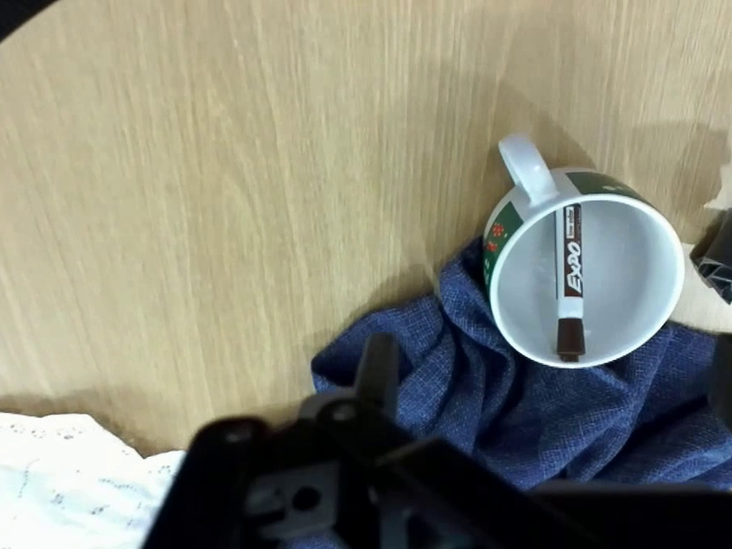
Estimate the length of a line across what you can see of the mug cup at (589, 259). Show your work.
Real size: about 12.3 cm
Edges: (484, 241), (683, 275)
Size in pixels = sqrt((683 - 484)^2 + (275 - 241)^2) = 202 px
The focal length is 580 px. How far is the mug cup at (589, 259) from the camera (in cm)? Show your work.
Distance from the camera = focal length * real size / size in pixels = 580 * 12.3 / 202 = 35.3 cm
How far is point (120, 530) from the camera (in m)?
0.525
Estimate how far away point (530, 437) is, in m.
0.443
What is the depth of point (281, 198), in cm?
40.4
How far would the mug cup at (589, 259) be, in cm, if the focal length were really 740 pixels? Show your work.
Distance from the camera = focal length * real size / size in pixels = 740 * 12.3 / 202 = 45.1 cm
